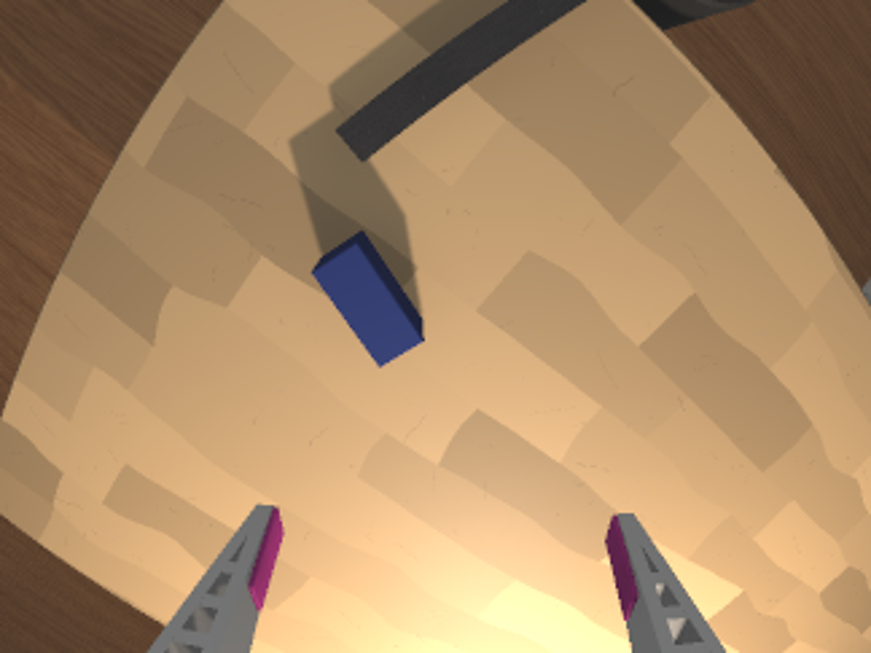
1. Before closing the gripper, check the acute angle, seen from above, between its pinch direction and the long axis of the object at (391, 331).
~57 degrees.
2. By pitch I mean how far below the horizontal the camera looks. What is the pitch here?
~70 degrees.
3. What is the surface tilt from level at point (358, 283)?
~0 degrees.
